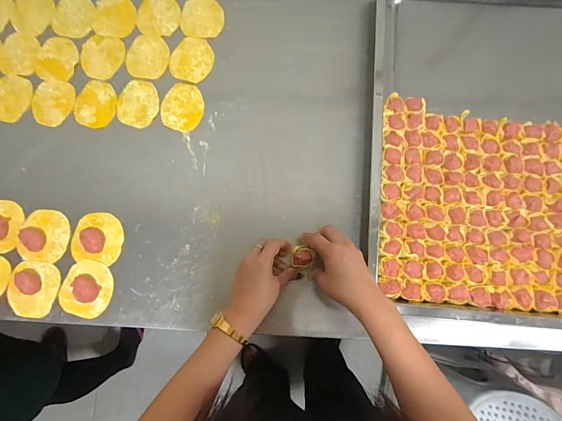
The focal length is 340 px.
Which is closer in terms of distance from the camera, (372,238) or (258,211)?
(372,238)

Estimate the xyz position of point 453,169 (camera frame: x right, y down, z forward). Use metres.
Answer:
(0.255, -0.058, 0.530)

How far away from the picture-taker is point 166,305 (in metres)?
0.481

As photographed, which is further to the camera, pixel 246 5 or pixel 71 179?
pixel 246 5

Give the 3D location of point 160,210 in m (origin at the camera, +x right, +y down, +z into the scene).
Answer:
(-0.192, 0.001, 0.517)

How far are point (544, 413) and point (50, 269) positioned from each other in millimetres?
1072

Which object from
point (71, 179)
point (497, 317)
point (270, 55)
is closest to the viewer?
point (497, 317)

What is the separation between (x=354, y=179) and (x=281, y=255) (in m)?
0.171

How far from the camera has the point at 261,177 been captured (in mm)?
541

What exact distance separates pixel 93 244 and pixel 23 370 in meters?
0.424

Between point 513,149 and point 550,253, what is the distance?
16.0 cm

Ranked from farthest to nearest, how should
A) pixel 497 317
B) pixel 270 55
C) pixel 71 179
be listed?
pixel 270 55
pixel 71 179
pixel 497 317

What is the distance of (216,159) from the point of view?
1.787 ft

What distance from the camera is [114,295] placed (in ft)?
1.579

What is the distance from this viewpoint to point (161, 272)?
49.6 cm

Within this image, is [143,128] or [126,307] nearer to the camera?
[126,307]

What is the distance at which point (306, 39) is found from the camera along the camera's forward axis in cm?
59.9

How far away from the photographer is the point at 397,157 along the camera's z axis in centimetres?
53.0

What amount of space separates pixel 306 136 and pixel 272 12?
0.771ft

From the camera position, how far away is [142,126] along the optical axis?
1.810ft

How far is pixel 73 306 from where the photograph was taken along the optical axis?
46.5 centimetres

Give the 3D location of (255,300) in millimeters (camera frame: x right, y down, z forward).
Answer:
(-34, 117, 424)

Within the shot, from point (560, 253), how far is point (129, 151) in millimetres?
658
